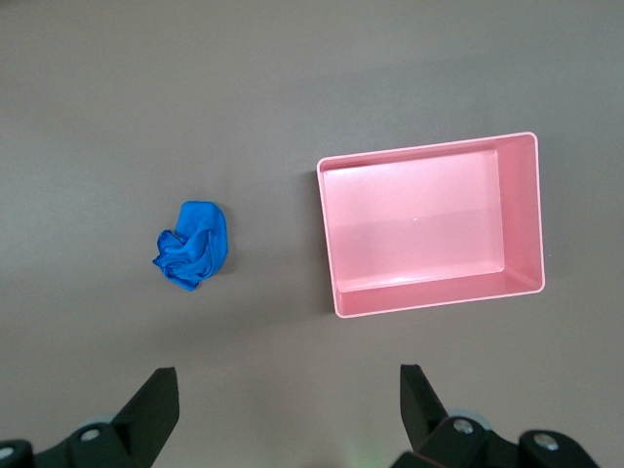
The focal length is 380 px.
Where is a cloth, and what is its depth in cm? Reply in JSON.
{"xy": [193, 253], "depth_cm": 60.4}
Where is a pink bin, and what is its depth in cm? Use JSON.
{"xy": [434, 224], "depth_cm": 65.4}
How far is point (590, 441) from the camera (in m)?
0.713
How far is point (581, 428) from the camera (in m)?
0.710
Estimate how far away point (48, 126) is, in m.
0.628
